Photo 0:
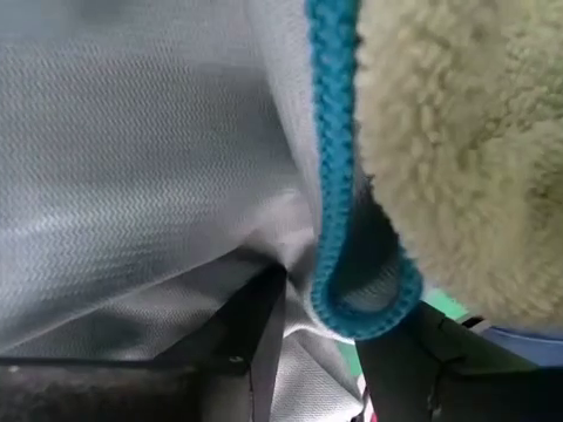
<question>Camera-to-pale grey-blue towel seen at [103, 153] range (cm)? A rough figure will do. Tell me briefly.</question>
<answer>7 centimeters or so.</answer>
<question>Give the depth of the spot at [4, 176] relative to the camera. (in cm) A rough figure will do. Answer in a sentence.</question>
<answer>I'd estimate 6 centimeters.</answer>
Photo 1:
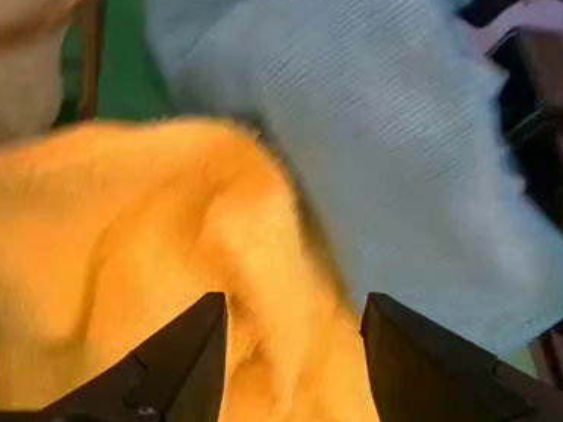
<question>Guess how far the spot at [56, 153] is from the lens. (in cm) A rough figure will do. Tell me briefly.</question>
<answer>13 centimeters from the camera.</answer>
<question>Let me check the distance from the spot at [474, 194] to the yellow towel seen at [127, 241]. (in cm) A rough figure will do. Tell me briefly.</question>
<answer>About 12 centimeters apart.</answer>
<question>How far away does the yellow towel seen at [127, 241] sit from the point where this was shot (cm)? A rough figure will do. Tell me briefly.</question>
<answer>Approximately 17 centimeters.</answer>
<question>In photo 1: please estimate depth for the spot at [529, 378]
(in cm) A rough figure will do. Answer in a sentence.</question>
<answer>The depth is 7 centimeters.</answer>
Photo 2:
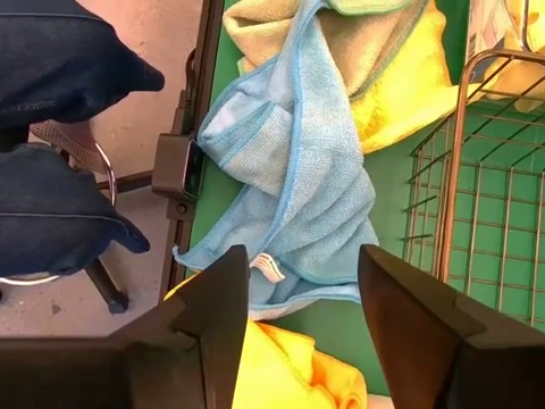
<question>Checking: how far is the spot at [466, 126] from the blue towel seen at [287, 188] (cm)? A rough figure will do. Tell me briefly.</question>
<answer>Estimated: 20 centimeters.</answer>
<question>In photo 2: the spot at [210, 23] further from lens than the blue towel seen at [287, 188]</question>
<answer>Yes</answer>
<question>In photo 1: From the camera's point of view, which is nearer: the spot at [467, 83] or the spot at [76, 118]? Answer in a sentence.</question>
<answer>The spot at [467, 83] is closer to the camera.</answer>
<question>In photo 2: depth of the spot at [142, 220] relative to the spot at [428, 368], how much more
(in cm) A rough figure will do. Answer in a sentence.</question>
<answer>Depth difference is 107 centimeters.</answer>
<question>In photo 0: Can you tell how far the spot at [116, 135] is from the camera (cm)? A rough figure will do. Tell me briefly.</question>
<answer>Somewhere near 7 centimeters.</answer>
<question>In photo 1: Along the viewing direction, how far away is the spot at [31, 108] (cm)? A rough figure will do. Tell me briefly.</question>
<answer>Roughly 16 centimeters from the viewpoint.</answer>
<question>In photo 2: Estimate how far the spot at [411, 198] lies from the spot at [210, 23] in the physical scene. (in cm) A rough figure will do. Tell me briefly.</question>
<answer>Approximately 25 centimeters.</answer>
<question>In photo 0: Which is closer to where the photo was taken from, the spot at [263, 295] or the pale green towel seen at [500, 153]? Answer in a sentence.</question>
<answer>The nearer one is the pale green towel seen at [500, 153].</answer>
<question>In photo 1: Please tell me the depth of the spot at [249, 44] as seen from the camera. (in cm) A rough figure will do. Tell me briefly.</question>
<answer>Maybe 17 centimeters.</answer>
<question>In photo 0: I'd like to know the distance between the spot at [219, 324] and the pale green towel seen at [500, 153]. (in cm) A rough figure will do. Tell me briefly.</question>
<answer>About 5 centimeters.</answer>
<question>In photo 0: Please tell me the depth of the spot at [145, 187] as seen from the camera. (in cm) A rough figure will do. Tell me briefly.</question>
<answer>7 centimeters, roughly.</answer>
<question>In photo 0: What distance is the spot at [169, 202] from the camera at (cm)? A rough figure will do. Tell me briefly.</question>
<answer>Somewhere near 7 centimeters.</answer>
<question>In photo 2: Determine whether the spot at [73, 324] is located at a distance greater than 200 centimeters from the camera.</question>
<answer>No</answer>
